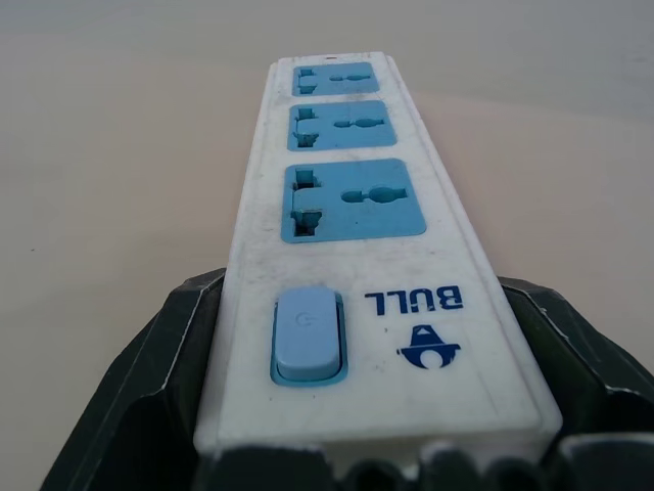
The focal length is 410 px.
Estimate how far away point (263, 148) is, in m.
0.12
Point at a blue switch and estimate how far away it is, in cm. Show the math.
Position in the image: (308, 348)
Edge pixels: (307, 287), (307, 384)
Span in pixels = 384 - 287 = 97 px
Physical span ~ 1.7 cm
Distance = focal length * physical span / span in pixels = 410 * 1.7 / 97 = 7.2 cm
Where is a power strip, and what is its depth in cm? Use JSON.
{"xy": [369, 340], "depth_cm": 7.1}
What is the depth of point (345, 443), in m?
0.06
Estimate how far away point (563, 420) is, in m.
0.06
